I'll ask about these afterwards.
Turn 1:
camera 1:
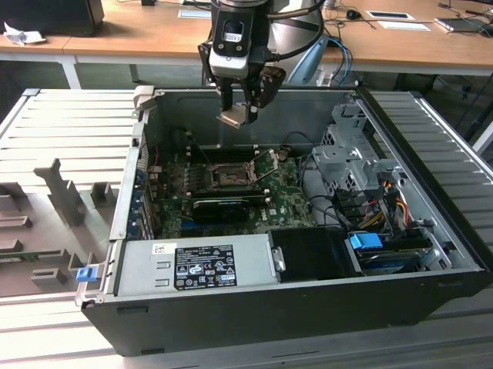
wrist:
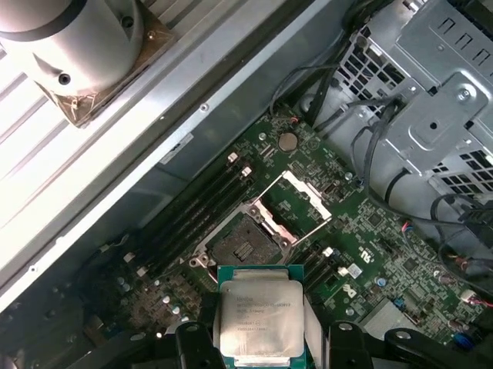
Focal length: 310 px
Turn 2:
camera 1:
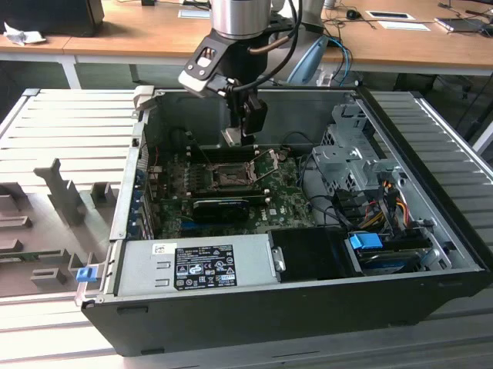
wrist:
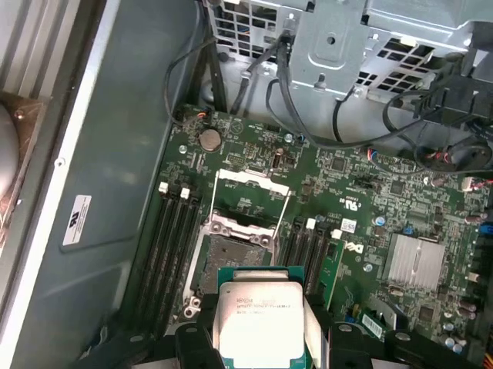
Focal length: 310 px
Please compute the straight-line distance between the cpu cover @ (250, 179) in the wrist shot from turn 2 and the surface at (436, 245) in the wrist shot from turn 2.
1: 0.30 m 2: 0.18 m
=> 2: 0.18 m
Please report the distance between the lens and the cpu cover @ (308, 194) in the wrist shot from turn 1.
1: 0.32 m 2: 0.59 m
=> 1: 0.32 m
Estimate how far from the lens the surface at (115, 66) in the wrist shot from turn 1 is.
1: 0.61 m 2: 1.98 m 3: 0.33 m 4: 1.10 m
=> 3: 0.33 m
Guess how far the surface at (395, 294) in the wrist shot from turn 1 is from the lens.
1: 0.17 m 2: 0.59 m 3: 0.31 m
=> 3: 0.31 m
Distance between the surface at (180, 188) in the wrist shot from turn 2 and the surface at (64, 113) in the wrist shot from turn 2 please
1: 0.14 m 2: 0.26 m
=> 1: 0.14 m
